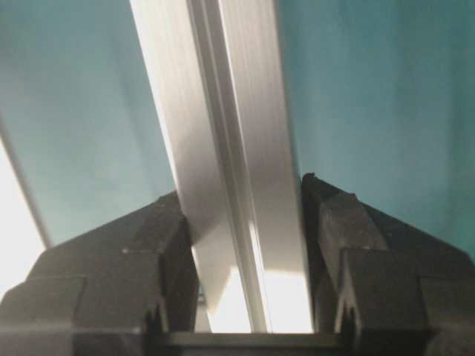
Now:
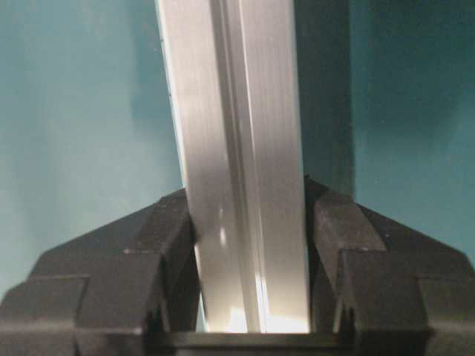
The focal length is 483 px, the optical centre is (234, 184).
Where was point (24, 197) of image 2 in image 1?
hidden
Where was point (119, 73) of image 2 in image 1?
out of view
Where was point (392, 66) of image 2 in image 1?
out of view
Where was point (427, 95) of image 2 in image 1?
out of view
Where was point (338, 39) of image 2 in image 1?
out of view
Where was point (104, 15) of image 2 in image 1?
out of view
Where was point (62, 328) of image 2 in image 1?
on the gripper
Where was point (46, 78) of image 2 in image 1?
out of view
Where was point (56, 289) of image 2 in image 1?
on the gripper
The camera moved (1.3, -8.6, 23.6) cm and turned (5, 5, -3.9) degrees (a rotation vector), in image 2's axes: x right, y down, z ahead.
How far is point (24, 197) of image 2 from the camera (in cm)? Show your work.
In image 1: hidden, so can't triangulate
Depth ≈ 19.3 cm
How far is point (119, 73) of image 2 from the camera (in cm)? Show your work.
In image 1: out of view, so can't triangulate
Depth ≈ 17.2 cm
